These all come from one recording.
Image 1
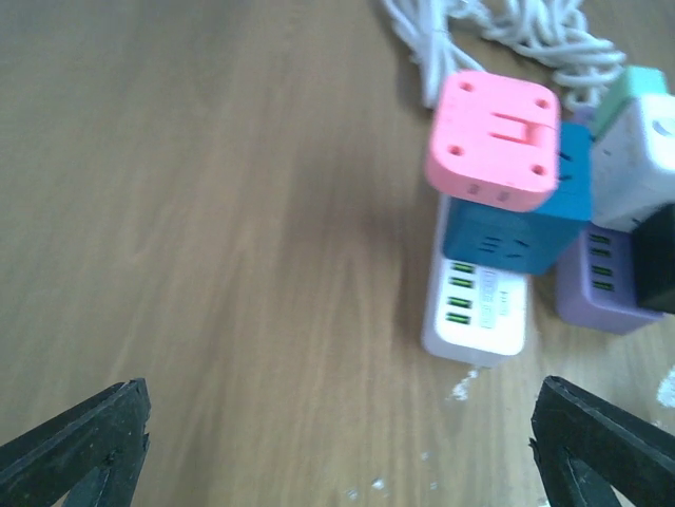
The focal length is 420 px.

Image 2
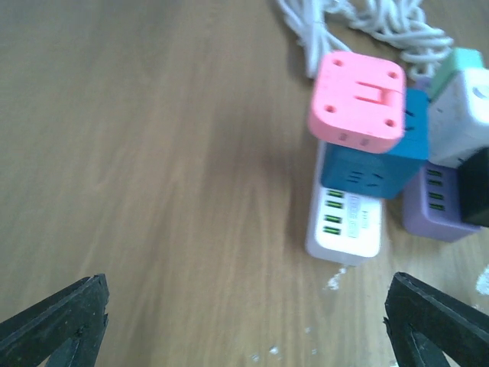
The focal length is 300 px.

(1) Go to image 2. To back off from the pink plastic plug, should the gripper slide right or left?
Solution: Left
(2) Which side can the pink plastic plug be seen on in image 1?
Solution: Right
